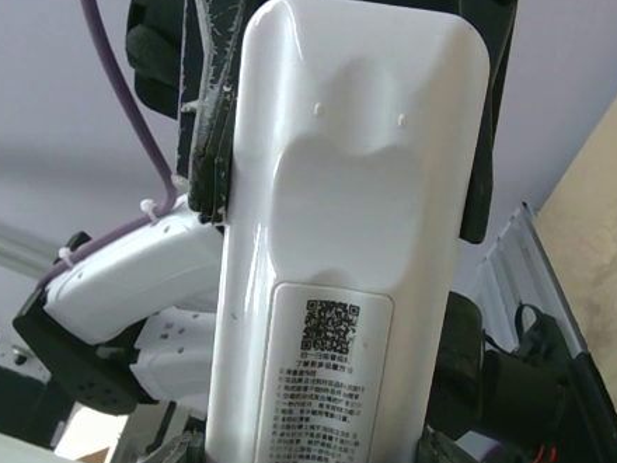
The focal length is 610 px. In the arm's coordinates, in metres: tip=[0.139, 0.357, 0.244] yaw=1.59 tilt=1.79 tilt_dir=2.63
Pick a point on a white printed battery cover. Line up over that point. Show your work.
White printed battery cover: pixel (330, 321)
Going straight down, the gripper lands: right of the picture
Gap right in the picture ≈ 0.031 m (as if seen from straight overhead; perspective puts the point's pixel left of the landing spot)
Gap up in the picture ≈ -0.023 m
Picture right, in the arm's axes = (cos(yaw), sin(yaw)) = (cos(1.59), sin(1.59)) = (-0.019, 1.000)
Picture up, in the arm's axes = (-sin(yaw), cos(yaw)) = (-1.000, -0.019)
Move = gap right · picture right + gap up · picture up = 0.031 · (-0.019, 1.000) + (-0.023) · (-1.000, -0.019) = (0.022, 0.031) m
Target = tip + move = (0.139, 0.357) + (0.022, 0.031) = (0.161, 0.388) m
Distance to move = √(0.022² + 0.031²) = 0.038 m
Already lined up (within 0.02 m)? 0.038 ≥ 0.02, so no
